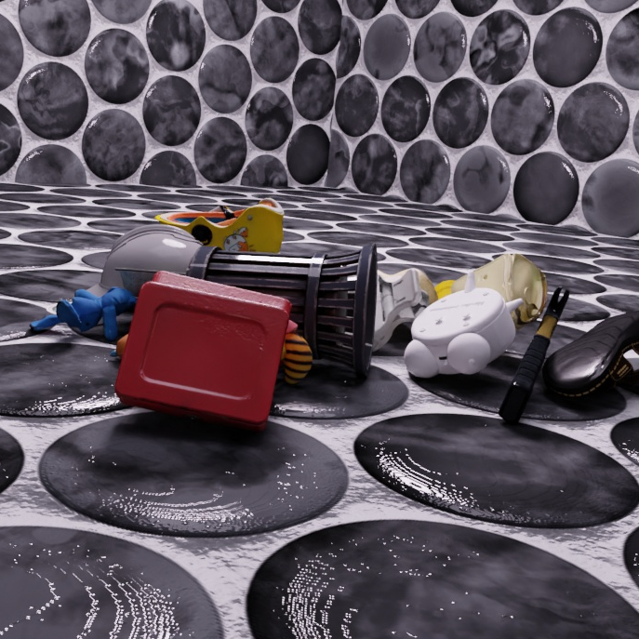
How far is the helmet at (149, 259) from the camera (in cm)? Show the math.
Edges: (88, 289), (201, 246)
True size ≈ 19.4 cm
Size in the image = √((201 − 88)² + (289 − 246)²) = 121 px
Focal length ≈ 850 px
Distance = focal length × true size ÷ size in the image = 850 × 19.4 ÷ 121 = 136.3 cm
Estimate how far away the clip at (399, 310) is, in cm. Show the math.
Edges: (371, 342), (434, 286)
True size ≈ 11.8 cm
Size in the image = √((434 − 371)² + (342 − 286)²) = 84 px
Distance = focal length × true size ÷ size in the image = 850 × 11.8 ÷ 84 = 119.4 cm
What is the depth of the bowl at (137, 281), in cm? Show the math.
Edges: (115, 268), (156, 271)
True size ≈ 5.9 cm
Size in the image = √((156 − 115)² + (271 − 268)²) = 41 px
Distance = focal length × true size ÷ size in the image = 850 × 5.9 ÷ 41 = 122.3 cm
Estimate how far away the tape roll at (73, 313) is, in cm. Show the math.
Edges: (55, 308), (102, 316)
True size ≈ 6.9 cm
Size in the image = √((102 − 55)² + (316 − 308)²) = 48 px
Distance = focal length × true size ÷ size in the image = 850 × 6.9 ÷ 48 = 122.2 cm
